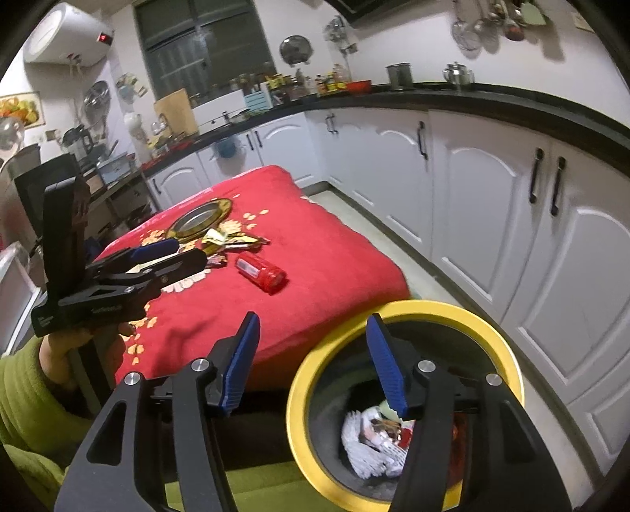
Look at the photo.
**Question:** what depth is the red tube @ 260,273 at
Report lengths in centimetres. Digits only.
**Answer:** 30.8

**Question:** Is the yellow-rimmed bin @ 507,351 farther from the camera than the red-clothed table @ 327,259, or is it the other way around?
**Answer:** red-clothed table

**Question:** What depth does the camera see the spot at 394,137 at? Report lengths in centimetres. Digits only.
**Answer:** 77.5

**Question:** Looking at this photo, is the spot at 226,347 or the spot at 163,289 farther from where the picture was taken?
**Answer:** spot at 163,289

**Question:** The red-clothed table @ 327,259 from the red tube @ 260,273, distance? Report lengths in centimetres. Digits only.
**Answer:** 9.3

